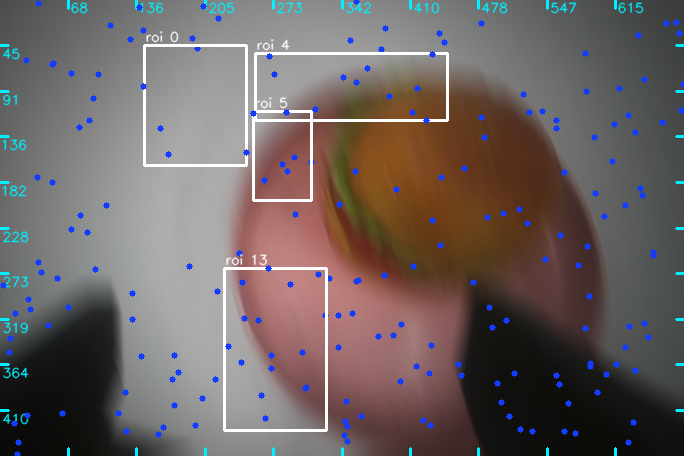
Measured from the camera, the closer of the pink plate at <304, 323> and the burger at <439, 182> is the burger.
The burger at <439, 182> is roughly 8.6 cm across.
